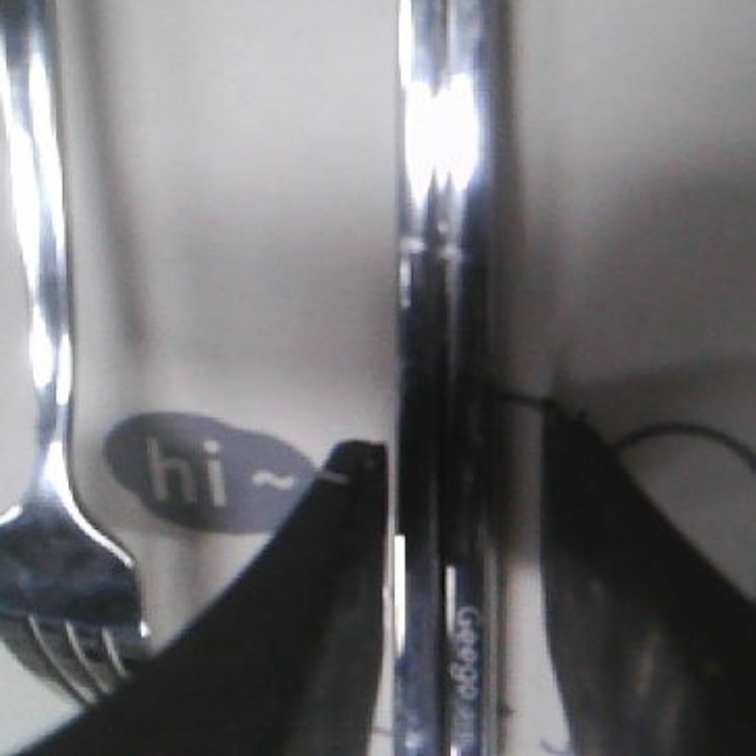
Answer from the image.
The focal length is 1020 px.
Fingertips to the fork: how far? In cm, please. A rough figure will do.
6
